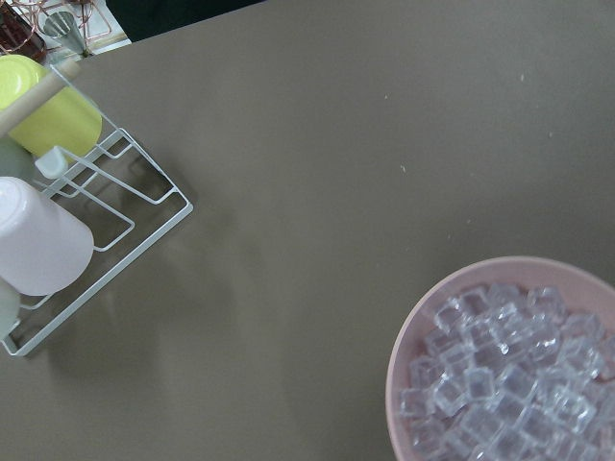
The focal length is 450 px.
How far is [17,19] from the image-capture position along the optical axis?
616 mm

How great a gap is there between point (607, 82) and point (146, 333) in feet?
1.793

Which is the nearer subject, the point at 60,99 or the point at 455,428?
the point at 455,428

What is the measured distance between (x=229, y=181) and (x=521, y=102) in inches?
12.75

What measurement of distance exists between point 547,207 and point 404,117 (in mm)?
172

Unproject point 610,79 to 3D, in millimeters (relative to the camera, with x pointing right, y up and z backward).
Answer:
(323, 164, -473)

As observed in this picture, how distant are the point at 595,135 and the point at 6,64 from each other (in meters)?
0.545

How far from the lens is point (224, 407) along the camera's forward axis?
416mm

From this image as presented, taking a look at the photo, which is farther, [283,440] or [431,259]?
[431,259]

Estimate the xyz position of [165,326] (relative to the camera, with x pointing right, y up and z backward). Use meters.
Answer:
(-0.141, -0.093, -0.444)

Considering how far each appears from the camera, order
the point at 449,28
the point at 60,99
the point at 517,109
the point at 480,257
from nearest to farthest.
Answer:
the point at 60,99 → the point at 480,257 → the point at 517,109 → the point at 449,28

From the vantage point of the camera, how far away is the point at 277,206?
1.541 ft

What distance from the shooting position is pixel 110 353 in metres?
0.442

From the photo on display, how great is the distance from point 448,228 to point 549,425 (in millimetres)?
192

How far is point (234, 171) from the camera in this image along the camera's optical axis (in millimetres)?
487

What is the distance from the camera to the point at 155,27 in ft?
2.002

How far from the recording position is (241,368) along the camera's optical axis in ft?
1.395

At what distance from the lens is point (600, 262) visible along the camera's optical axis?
421 millimetres

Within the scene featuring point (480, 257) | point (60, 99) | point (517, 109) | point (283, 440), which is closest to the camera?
point (60, 99)

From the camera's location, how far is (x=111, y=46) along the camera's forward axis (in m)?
0.655

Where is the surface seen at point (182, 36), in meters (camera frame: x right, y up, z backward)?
(-0.154, 0.242, -0.547)

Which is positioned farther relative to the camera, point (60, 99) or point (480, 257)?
point (480, 257)

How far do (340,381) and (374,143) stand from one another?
246 millimetres
